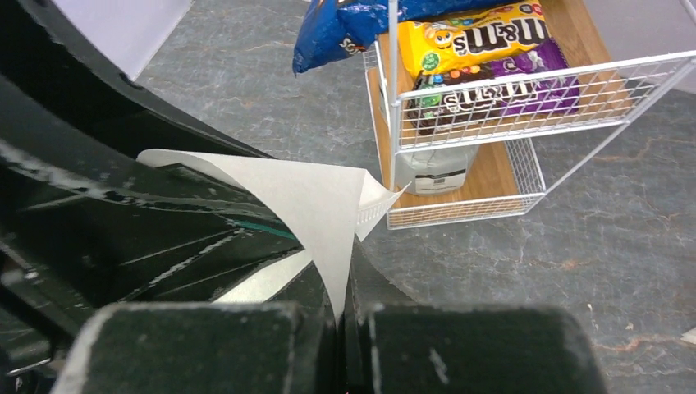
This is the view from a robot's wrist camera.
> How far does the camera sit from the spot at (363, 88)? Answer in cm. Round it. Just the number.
63
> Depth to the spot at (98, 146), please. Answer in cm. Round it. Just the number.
9
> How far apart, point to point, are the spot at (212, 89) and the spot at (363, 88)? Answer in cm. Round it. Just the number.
29
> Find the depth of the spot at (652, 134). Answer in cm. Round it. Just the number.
53
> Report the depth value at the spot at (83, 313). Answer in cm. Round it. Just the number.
10
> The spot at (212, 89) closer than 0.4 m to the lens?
No
